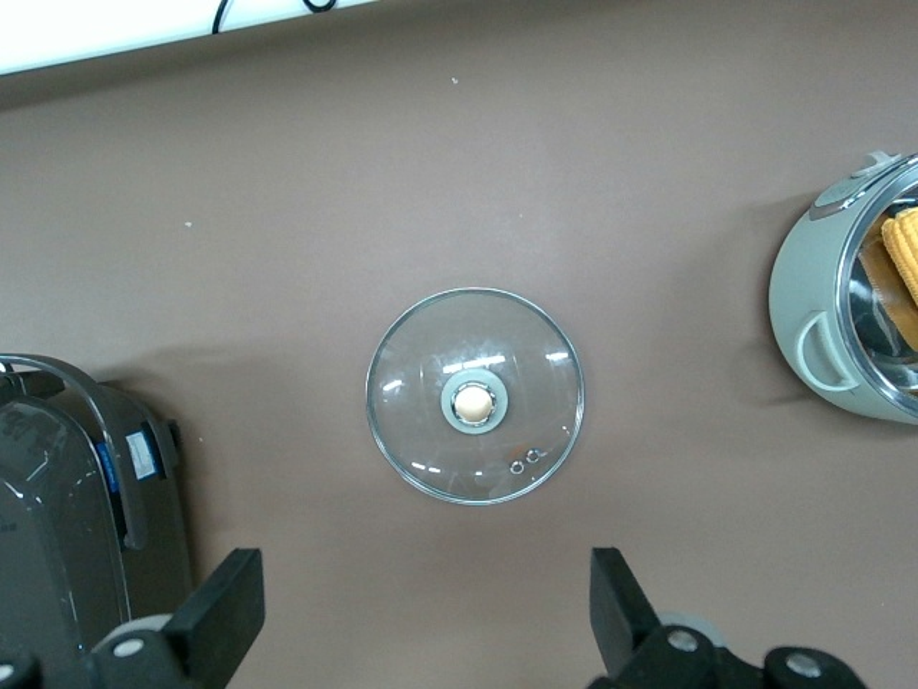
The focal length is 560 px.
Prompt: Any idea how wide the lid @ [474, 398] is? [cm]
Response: 23.9 cm.

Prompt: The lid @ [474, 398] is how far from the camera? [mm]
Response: 555 mm.

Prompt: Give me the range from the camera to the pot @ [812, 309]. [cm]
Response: 50.0 cm.

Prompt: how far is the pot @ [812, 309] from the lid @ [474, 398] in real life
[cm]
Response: 32.2 cm.

